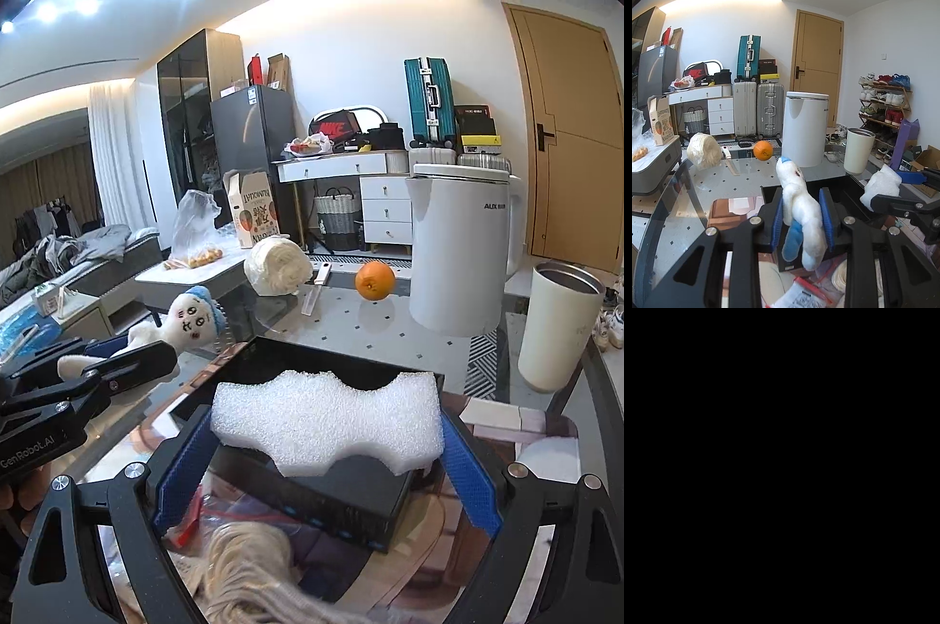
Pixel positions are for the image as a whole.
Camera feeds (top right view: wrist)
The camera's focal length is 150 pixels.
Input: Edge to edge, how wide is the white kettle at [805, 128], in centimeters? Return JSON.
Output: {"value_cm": 13.4}
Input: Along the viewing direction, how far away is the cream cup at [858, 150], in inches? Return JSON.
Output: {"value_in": 15.7}
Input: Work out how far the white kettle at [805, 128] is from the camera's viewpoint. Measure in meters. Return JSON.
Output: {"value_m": 0.425}
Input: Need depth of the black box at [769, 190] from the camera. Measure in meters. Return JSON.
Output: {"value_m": 0.234}
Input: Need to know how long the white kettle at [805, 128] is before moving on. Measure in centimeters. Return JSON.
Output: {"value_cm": 22.5}
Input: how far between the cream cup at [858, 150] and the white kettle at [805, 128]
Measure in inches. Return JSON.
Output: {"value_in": 6.5}
